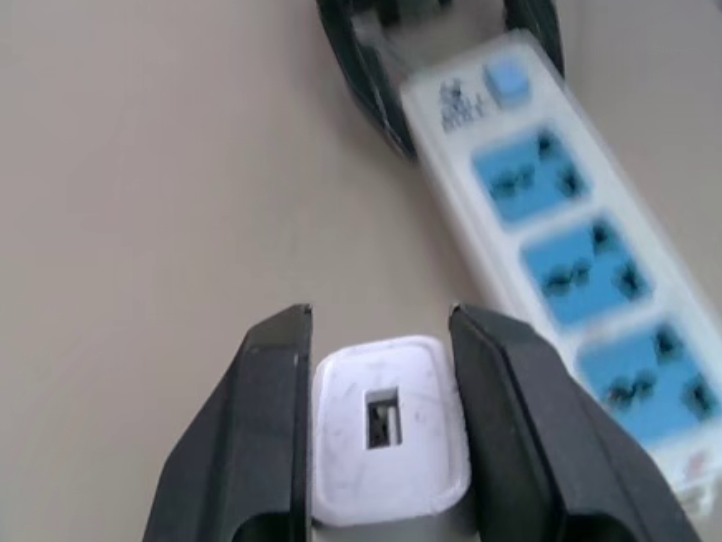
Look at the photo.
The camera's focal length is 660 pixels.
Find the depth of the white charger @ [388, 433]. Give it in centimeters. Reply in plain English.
From where the picture was taken, the white charger @ [388, 433] is about 8.5cm away.
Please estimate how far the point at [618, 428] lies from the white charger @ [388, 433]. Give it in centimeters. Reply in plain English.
distance from the point at [618, 428] to the white charger @ [388, 433] is roughly 2.9cm
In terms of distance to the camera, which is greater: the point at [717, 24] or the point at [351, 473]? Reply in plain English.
Measured from the camera, the farther of the point at [717, 24] and the point at [351, 473] is the point at [717, 24].
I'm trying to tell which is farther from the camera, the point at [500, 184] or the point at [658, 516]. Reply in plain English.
Out of the point at [500, 184] and the point at [658, 516], the one further from the camera is the point at [500, 184].
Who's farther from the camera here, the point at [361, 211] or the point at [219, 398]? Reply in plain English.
Of the two, the point at [361, 211] and the point at [219, 398], the farther is the point at [361, 211].
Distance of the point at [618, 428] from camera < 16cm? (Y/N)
Y
